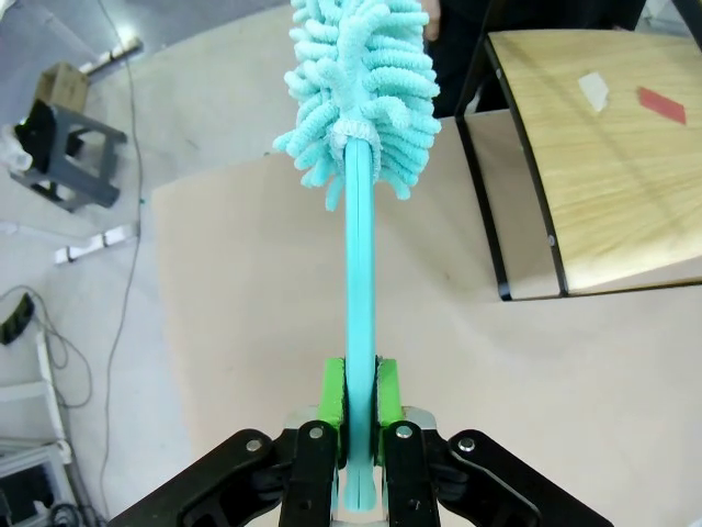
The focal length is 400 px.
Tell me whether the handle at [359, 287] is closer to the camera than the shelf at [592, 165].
Yes
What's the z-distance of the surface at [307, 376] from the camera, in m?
Roughly 0.40 m
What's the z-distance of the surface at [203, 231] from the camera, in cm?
Roughly 43 cm
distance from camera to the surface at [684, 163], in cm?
Roughly 23 cm
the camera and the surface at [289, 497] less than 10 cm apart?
Yes
